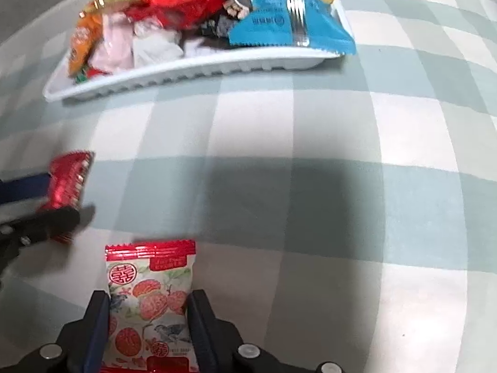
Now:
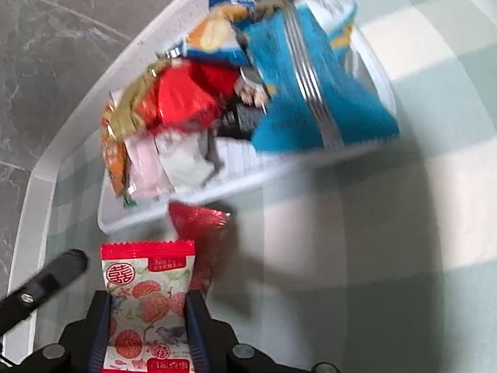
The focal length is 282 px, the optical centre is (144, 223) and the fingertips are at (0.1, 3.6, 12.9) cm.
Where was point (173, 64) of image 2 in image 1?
out of view
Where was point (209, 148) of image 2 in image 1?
[180, 44]
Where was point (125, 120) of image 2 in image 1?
out of view
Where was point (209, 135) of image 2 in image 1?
[182, 38]
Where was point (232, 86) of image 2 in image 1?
[221, 4]
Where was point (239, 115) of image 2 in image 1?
[219, 24]
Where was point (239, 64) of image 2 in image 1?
out of view
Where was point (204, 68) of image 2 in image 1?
out of view
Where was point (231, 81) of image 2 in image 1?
[221, 0]
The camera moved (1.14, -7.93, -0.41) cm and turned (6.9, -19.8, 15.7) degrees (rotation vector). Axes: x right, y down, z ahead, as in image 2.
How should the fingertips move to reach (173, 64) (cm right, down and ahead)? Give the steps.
Same point in image 1: out of view, so can't triangulate
Estimated depth: about 18.9 cm
Right of the camera: about 2.2 cm
Down from the camera: about -12.1 cm
Offset = (right, down, depth) - fingertips = (2.2, -12.1, 18.9) - (0.1, 3.6, 12.9) = (2.1, -15.7, 6.0) cm
Between the fingers? no
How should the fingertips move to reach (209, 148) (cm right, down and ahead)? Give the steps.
Same point in image 1: (180, 44)
Lens distortion: too large to triangulate
Estimated depth: about 20.1 cm
Right of the camera: about 4.8 cm
Down from the camera: about -5.6 cm
Offset = (right, down, depth) - fingertips = (4.8, -5.6, 20.1) - (0.1, 3.6, 12.9) = (4.7, -9.2, 7.2) cm
Between the fingers? no
